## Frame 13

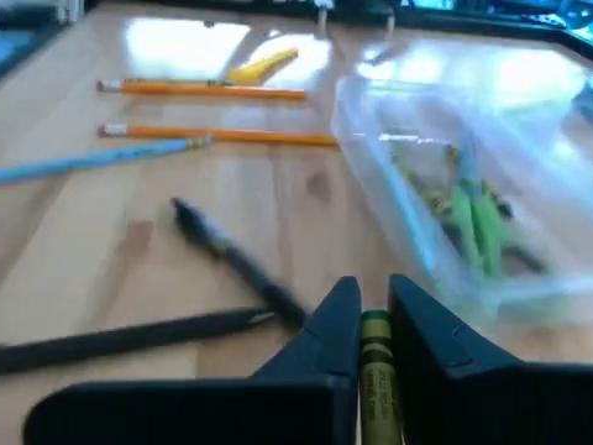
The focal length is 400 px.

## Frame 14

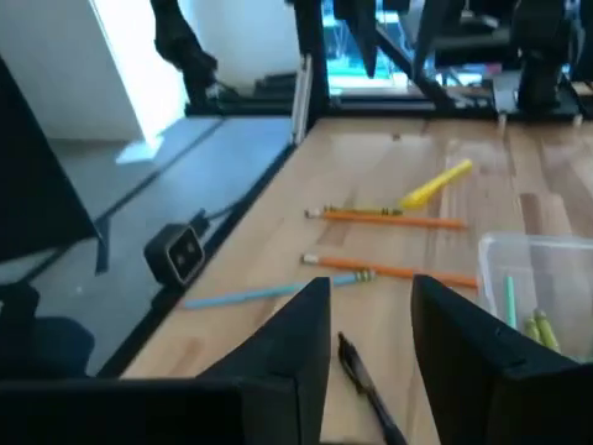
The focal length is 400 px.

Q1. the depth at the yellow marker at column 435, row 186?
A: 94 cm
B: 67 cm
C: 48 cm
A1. C: 48 cm

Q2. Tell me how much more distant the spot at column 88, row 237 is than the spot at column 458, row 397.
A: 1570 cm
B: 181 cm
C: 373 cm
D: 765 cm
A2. B: 181 cm

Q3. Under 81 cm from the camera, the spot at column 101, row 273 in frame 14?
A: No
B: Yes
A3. A: No

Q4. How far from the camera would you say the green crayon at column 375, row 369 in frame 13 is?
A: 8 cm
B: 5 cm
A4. A: 8 cm

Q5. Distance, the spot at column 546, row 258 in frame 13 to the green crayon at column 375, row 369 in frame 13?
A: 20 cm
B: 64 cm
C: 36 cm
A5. A: 20 cm

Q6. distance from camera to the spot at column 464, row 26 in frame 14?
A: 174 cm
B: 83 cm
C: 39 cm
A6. B: 83 cm

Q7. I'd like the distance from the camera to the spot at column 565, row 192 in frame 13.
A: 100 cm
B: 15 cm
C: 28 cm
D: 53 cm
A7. C: 28 cm

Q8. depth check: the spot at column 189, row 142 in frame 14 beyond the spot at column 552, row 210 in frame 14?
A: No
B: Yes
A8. B: Yes

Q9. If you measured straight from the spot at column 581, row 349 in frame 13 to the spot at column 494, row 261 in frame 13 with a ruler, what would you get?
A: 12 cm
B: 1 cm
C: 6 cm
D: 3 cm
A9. C: 6 cm

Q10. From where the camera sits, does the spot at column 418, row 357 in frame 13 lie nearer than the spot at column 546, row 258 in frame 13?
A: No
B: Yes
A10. B: Yes

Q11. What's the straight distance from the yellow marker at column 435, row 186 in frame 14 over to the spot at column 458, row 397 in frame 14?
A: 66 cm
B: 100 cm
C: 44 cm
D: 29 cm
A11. C: 44 cm

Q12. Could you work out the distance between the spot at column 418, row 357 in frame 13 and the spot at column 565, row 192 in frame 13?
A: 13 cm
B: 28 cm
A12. B: 28 cm

